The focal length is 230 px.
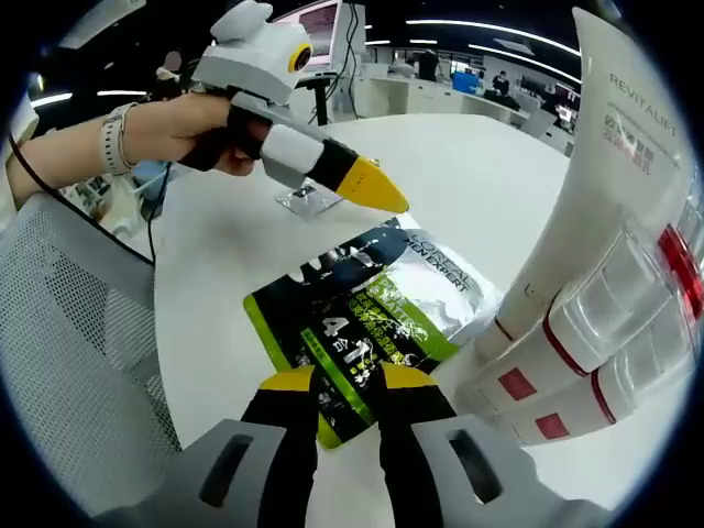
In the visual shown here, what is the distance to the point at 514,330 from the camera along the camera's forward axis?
0.093 m

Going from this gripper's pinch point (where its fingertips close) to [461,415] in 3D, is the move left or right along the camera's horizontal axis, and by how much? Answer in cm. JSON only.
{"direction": "right", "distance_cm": 5.3}

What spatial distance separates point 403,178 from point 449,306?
0.613ft

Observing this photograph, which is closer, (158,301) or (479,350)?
(479,350)

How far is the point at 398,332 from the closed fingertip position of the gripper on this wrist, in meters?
0.026

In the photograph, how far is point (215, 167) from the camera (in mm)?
162

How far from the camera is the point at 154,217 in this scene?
258 mm

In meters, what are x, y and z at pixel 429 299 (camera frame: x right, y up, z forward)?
(0.056, -0.024, 0.152)

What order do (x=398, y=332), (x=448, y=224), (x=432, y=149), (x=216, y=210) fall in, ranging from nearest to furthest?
1. (x=398, y=332)
2. (x=448, y=224)
3. (x=216, y=210)
4. (x=432, y=149)

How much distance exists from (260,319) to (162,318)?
97 millimetres

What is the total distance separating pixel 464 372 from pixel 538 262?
0.263ft

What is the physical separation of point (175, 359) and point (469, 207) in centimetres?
31.4

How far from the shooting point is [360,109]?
306.4cm

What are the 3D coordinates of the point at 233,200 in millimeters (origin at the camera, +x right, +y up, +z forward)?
(-143, 80, 259)

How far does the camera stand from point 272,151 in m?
0.115

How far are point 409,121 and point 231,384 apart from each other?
63.6cm

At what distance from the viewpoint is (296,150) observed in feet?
0.384

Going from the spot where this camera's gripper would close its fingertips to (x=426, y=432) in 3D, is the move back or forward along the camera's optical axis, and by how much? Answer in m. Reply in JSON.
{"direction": "back", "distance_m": 0.074}

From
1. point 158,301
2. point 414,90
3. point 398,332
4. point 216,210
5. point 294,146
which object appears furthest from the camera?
point 414,90

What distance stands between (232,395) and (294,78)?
0.737ft

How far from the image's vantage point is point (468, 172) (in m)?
0.299

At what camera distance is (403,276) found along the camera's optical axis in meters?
0.166

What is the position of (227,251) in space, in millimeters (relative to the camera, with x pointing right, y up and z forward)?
(-113, 13, 197)

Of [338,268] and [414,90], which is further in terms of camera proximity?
[414,90]

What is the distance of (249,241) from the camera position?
205 millimetres

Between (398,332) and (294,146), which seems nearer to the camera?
(294,146)

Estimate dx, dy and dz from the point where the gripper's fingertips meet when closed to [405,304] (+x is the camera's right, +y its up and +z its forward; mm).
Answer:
(27, 29, 23)
